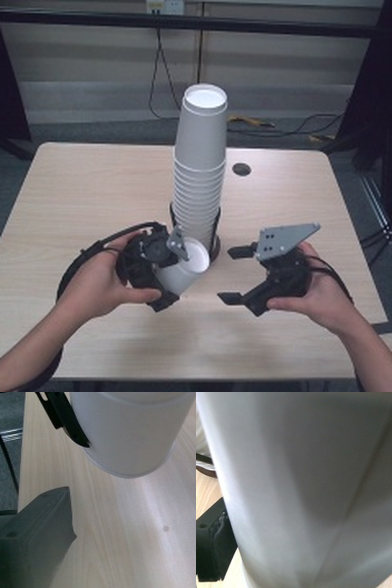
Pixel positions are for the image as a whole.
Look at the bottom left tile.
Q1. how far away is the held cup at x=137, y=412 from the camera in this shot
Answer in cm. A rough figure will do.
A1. 11 centimeters

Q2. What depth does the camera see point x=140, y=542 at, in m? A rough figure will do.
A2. 0.24 meters

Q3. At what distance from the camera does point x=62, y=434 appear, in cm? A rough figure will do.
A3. 36 centimeters

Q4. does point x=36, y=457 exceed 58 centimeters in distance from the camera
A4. Nope

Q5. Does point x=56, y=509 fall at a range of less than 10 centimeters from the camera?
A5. Yep

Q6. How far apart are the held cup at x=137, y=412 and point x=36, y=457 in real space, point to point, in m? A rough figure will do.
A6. 0.24 meters

